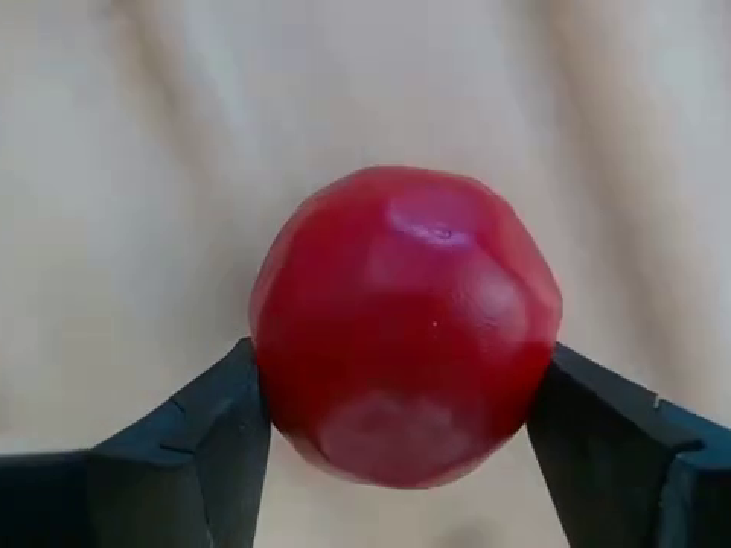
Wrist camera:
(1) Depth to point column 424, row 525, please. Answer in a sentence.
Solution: From the viewpoint of this photo, point column 424, row 525 is 144 millimetres away.
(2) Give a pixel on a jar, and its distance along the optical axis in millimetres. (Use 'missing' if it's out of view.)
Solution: missing
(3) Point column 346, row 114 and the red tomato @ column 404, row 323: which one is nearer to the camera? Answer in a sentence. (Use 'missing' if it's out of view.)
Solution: Of the red tomato @ column 404, row 323 and point column 346, row 114, the one nearer the lens is the red tomato @ column 404, row 323.
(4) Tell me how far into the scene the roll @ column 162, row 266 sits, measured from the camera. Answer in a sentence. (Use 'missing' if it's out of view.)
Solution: missing
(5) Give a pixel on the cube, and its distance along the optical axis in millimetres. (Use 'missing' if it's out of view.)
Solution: missing
